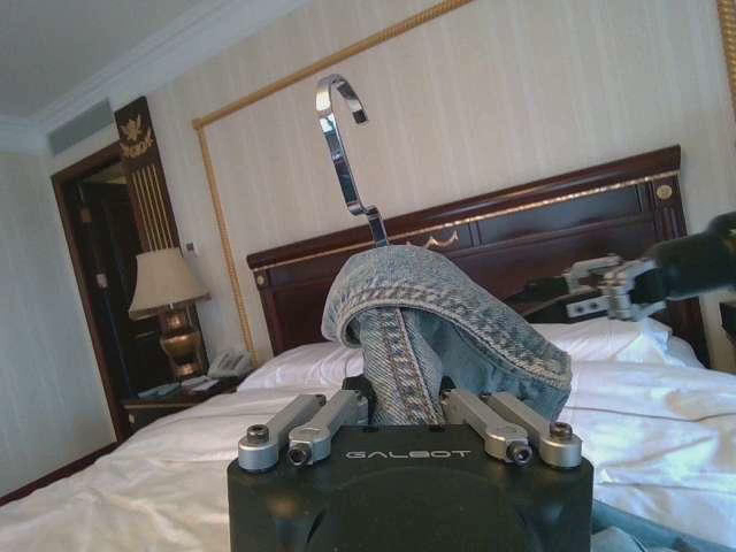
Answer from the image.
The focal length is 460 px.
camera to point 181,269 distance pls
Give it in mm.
2475 millimeters
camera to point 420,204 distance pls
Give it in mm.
2008 millimeters
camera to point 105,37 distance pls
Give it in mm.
2448 millimeters
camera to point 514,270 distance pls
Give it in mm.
1831 millimeters
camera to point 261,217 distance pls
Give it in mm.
2426 millimeters
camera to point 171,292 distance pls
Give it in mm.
2403 millimeters
